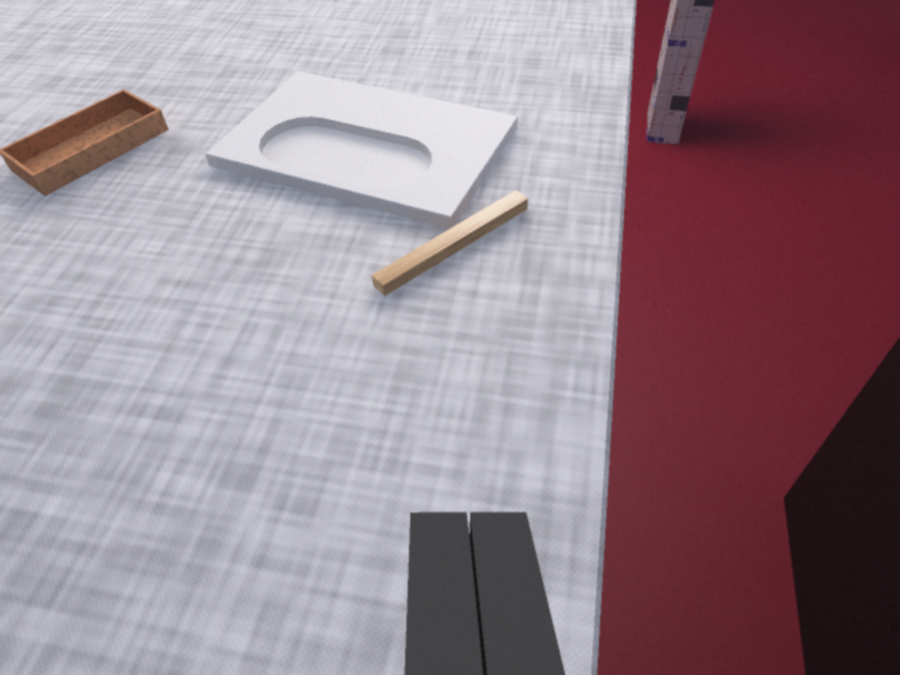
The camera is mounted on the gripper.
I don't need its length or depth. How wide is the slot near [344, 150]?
About 0.049 metres.
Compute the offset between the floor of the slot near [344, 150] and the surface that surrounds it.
About 0.006 metres.
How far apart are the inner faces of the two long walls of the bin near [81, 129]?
About 0.036 metres.
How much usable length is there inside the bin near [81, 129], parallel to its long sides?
About 0.079 metres.
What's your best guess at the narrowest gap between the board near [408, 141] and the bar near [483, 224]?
About 0.006 metres.
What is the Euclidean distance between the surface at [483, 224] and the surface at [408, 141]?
About 0.088 metres.
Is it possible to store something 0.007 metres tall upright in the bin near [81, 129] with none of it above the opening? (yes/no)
Yes.
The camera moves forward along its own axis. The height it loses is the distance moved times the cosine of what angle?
About 40 degrees.
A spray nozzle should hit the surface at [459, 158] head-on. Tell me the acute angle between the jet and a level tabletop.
About 90 degrees.
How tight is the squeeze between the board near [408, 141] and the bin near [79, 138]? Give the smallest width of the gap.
About 0.047 metres.
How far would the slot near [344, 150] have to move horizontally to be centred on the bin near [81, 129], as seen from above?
About 0.157 metres.
